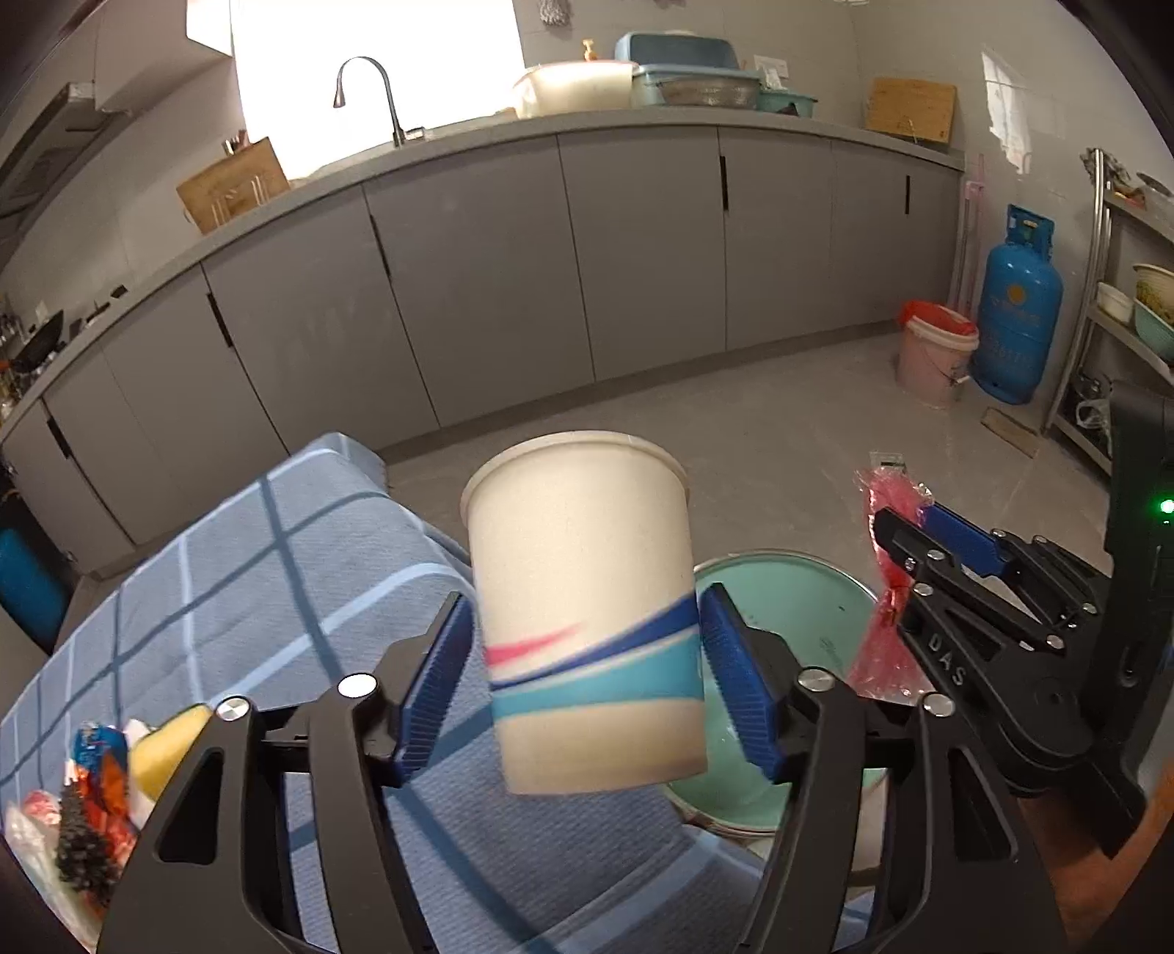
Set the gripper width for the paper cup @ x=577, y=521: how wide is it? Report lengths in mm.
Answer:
52
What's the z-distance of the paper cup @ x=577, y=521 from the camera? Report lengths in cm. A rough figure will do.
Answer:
10
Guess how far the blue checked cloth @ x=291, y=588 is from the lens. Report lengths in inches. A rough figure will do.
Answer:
10
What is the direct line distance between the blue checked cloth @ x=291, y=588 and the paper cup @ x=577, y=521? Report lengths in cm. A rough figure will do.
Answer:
24
